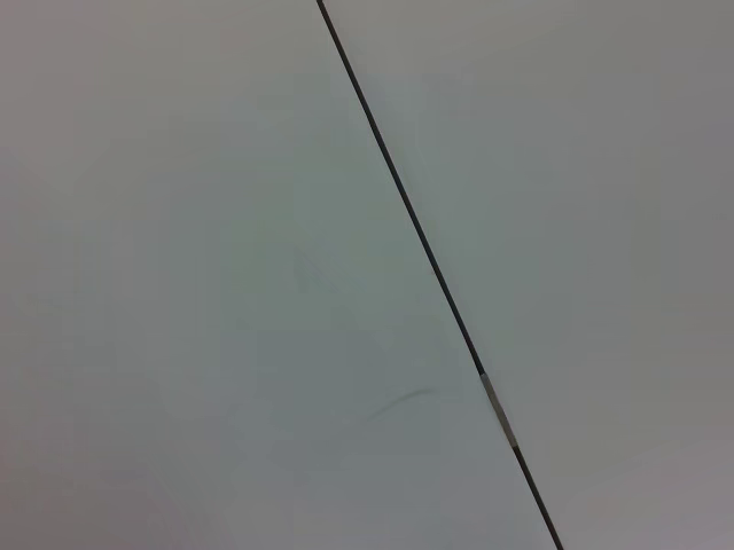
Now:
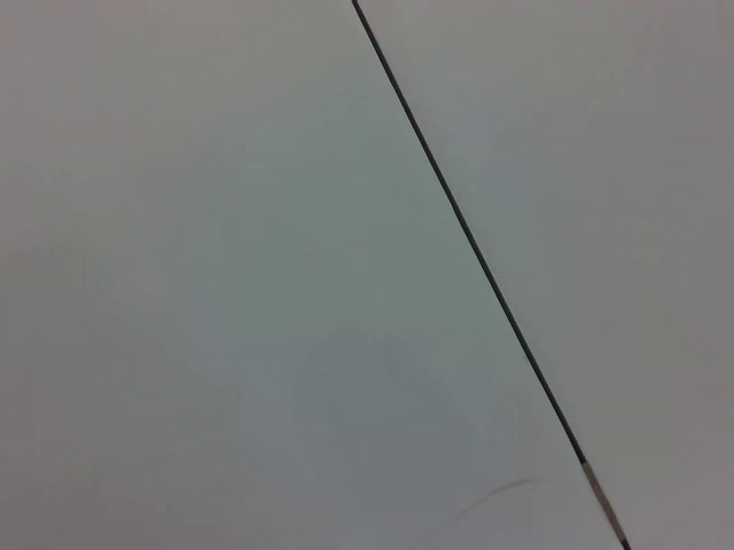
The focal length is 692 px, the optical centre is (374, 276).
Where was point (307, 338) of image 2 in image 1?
[217, 248]
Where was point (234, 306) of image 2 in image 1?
[140, 212]
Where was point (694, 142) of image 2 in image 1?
[609, 67]
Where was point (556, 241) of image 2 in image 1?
[470, 159]
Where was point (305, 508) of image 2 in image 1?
[211, 414]
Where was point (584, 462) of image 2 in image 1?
[482, 373]
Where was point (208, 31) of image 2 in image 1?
out of view
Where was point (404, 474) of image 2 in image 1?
[310, 384]
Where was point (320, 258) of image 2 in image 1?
[232, 166]
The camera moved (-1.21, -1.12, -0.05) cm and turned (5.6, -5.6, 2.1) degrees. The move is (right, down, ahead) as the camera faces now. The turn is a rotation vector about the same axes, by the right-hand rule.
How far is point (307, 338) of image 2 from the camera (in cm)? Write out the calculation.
Match in image 1: (217, 248)
Lens distortion: small
Without the rotation = (217, 248) rotated by (-5.6, 5.6, -2.1) degrees = (287, 320)
Shift in x = 287 - 307 = -20 px
Pixels from centre = 287 - 374 = -87 px
Depth = (focal length * move right - pixels from centre * move ahead) / shift = (692 * (-1.21) - (-87) * (-0.05)) / (-20) = (-837.32 - 4.35) / (-20) = -841.67 / (-20) = 42.1 cm
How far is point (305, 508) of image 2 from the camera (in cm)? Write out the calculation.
Match in image 1: (211, 414)
Lens distortion: small
Without the rotation = (211, 414) rotated by (-5.6, 5.6, -2.1) degrees = (284, 488)
Shift in x = 284 - 305 = -21 px
Pixels from centre = 284 - 374 = -90 px
Depth = (focal length * move right - pixels from centre * move ahead) / shift = (692 * (-1.21) - (-90) * (-0.05)) / (-21) = (-837.32 - 4.5) / (-21) = -841.82 / (-21) = 40.1 cm
